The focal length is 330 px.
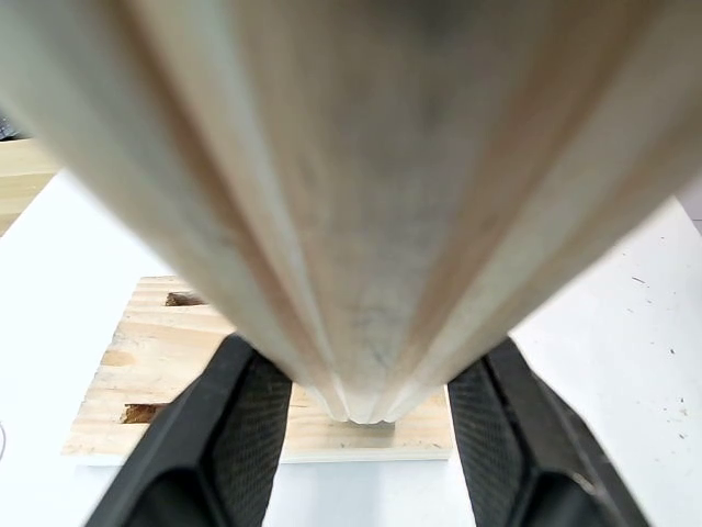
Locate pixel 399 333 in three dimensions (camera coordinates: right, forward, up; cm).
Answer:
(0.7, 6.0, -0.8)

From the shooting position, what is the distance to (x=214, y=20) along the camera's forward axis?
0.099 ft

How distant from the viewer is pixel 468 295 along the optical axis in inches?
2.09

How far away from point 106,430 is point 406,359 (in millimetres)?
148

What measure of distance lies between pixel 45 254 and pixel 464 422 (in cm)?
40.0

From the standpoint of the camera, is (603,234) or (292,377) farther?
(292,377)

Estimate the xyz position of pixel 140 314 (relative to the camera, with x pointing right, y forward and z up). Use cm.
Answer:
(-11.4, 17.1, -1.3)

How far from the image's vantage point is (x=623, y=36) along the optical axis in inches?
1.17

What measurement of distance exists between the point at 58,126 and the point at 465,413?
80 millimetres

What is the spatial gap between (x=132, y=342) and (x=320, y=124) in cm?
17.3

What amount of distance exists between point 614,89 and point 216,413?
7.0cm

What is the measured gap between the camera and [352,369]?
2.80 inches

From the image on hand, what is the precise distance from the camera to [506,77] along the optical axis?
0.032m

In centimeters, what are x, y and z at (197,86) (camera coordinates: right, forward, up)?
(-1.7, 3.4, 2.1)

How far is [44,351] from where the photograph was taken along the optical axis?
0.251 m

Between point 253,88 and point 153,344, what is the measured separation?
0.538 feet

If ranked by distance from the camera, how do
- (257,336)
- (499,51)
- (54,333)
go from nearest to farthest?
(499,51), (257,336), (54,333)

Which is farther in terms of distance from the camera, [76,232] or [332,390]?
[76,232]

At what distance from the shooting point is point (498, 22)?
0.028m

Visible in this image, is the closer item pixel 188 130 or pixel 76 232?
pixel 188 130

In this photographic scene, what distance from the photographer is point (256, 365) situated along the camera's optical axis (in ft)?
0.221

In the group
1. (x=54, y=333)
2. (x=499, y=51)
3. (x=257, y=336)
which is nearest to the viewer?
(x=499, y=51)

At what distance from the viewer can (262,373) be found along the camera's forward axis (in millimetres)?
69
